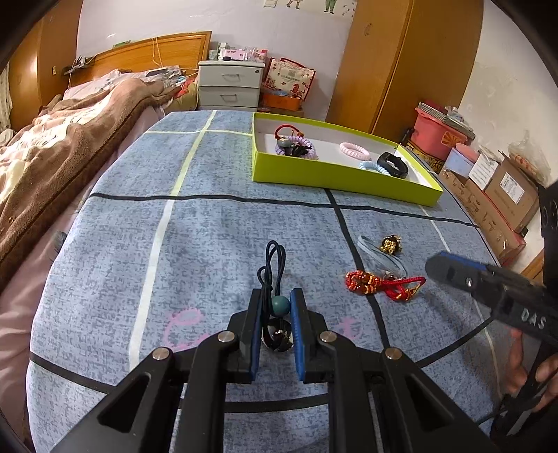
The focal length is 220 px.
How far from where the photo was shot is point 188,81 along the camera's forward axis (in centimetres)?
101.8

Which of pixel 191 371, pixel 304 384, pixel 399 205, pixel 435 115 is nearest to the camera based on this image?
pixel 191 371

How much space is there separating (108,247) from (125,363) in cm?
8.8

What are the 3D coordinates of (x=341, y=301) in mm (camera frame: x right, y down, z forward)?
(46, 43, 139)

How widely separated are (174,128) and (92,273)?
0.883 ft

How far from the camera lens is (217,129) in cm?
29.4

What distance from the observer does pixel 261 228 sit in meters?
0.170

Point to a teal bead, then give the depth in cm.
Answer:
(279,304), 11.2 cm

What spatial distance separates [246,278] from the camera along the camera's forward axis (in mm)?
139

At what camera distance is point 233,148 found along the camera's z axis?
256 millimetres

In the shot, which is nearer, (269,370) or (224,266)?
(269,370)

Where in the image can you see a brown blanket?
[52,153]

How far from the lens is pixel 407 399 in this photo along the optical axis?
4.2cm

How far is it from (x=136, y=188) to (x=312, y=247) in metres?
0.177

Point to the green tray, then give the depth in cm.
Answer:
[342,176], 21.3 cm

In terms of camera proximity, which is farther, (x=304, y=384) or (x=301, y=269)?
(x=301, y=269)

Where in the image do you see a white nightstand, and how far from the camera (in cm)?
(228, 85), 101.0 cm

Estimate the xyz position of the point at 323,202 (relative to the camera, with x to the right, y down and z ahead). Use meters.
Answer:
(0.048, -0.037, 0.208)

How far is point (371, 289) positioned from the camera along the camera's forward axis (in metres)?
0.144

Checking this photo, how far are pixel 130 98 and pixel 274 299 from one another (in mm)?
796

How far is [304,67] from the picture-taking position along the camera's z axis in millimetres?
1226
